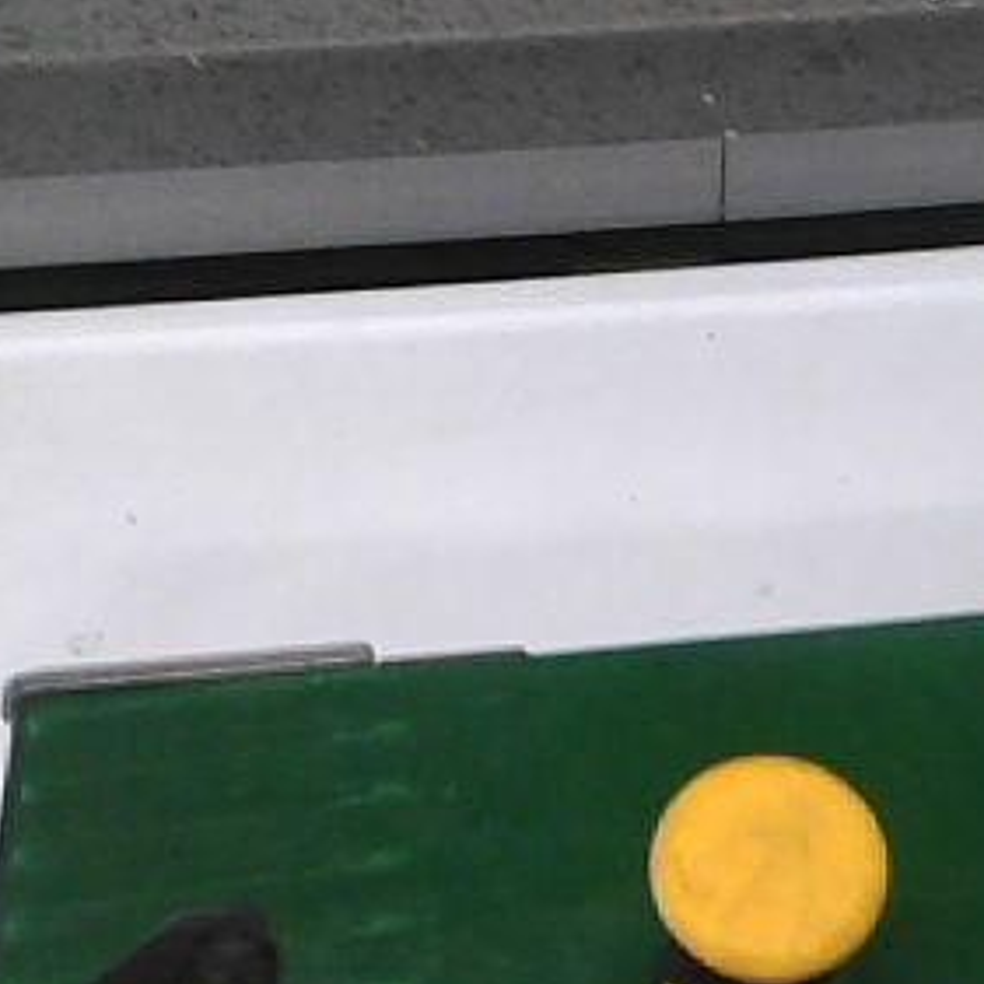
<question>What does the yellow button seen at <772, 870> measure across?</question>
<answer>around 41 mm</answer>
